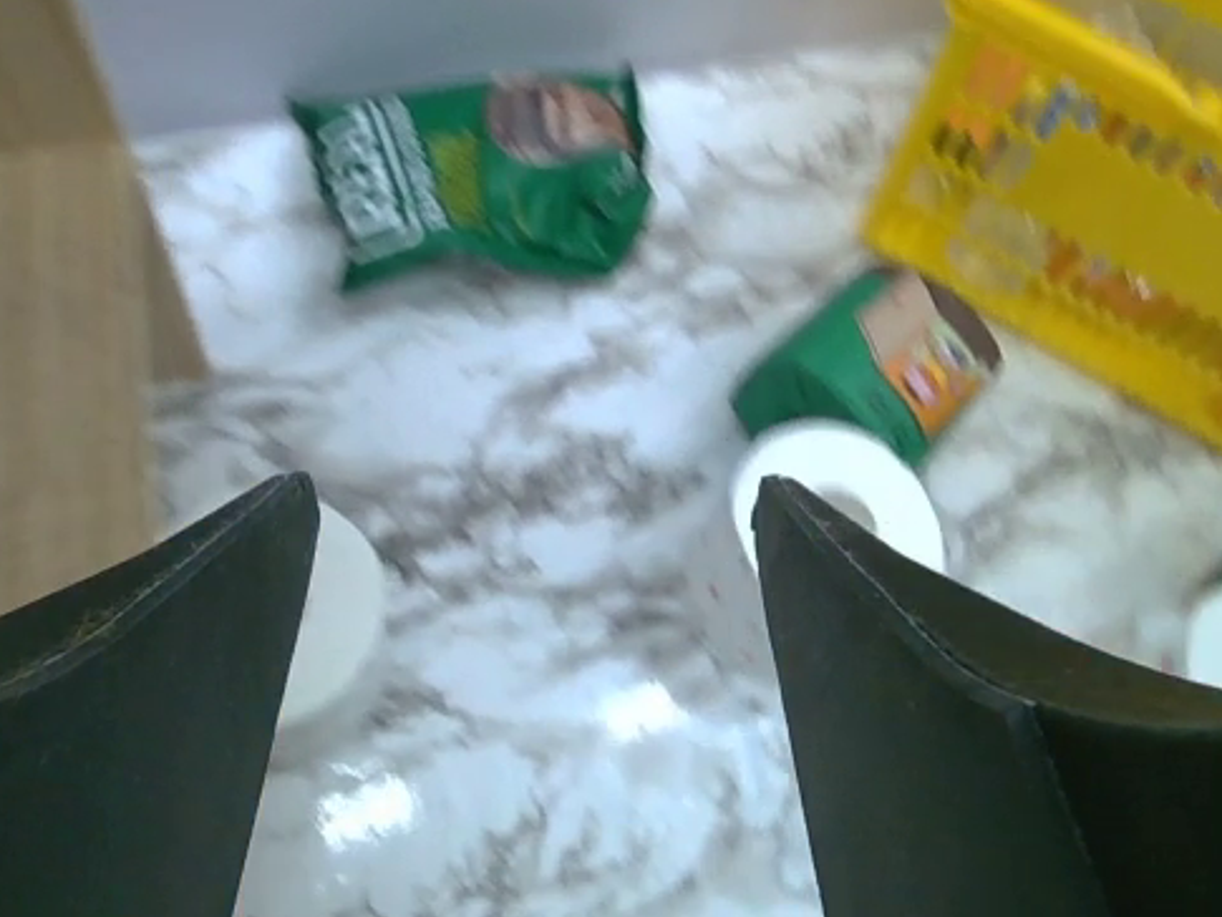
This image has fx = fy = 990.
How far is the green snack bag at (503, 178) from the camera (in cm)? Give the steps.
True size ≈ 21.0 cm
Edge pixels: (320, 188), (644, 171)
Apparent size = √((644 − 320)² + (188 − 171)²) = 324 px
Distance = focal length × true size ÷ apparent size = 990 × 21.0 ÷ 324 = 64.2 cm
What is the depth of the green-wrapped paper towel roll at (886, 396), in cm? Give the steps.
True size ≈ 9.3 cm
Edge pixels: (810, 320), (931, 441)
Apparent size = √((931 − 810)² + (441 − 320)²) = 171 px
Distance = focal length × true size ÷ apparent size = 990 × 9.3 ÷ 171 = 53.8 cm
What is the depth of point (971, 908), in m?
0.074
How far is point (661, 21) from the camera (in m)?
0.734
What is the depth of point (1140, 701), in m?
0.065
